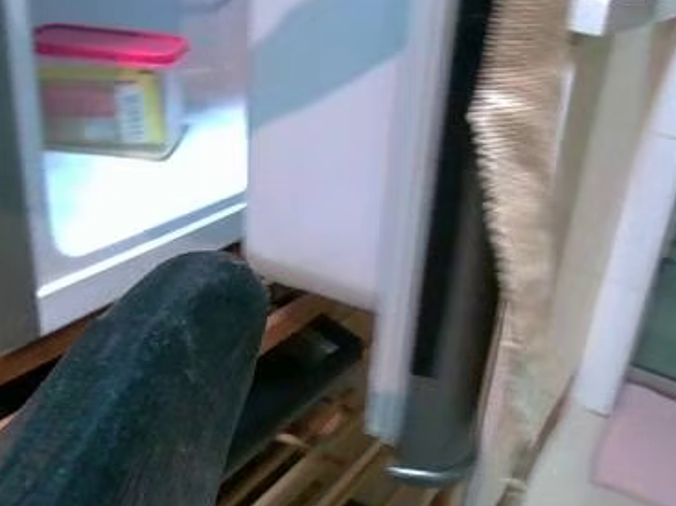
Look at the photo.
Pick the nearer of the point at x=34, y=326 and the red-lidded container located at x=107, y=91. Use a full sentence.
Looking at the point at x=34, y=326 and the red-lidded container located at x=107, y=91, what sits nearer the lens is the point at x=34, y=326.

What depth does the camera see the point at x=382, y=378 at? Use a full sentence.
The camera is separated from the point at x=382, y=378 by 29.4 cm.

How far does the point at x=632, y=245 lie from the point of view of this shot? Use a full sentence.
From the lens, the point at x=632, y=245 is about 115.6 cm away.

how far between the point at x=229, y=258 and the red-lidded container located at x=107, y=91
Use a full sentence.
Between the point at x=229, y=258 and the red-lidded container located at x=107, y=91, the distance is 41.2 cm.

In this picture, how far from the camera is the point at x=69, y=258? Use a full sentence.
Seen from the camera, the point at x=69, y=258 lies at a depth of 37.7 cm.

